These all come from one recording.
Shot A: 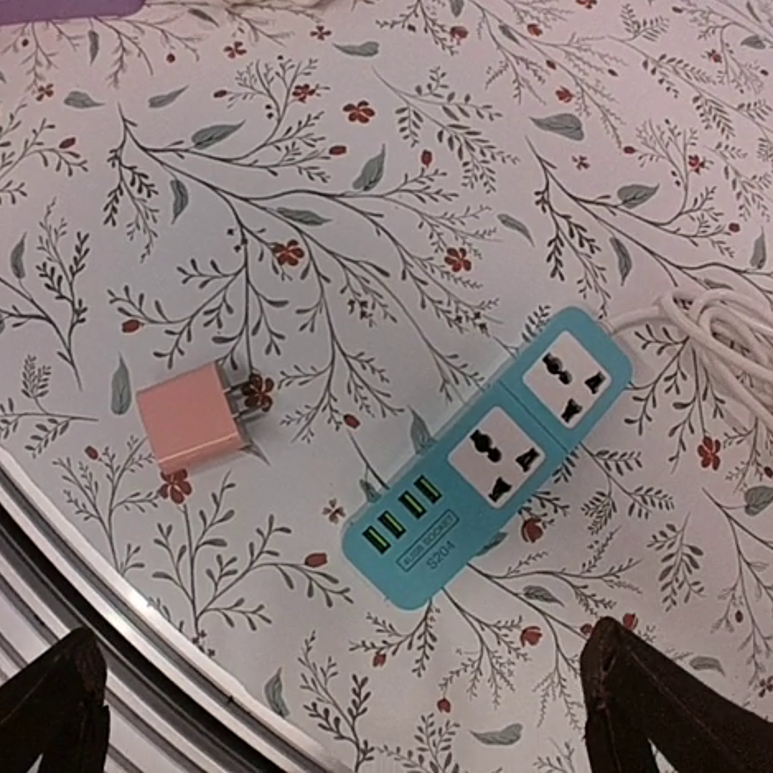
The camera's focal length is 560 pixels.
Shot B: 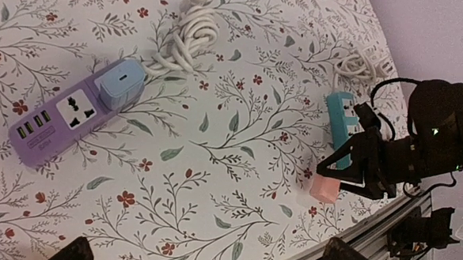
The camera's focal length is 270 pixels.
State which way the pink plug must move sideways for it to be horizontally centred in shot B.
left

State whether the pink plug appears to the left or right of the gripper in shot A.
left

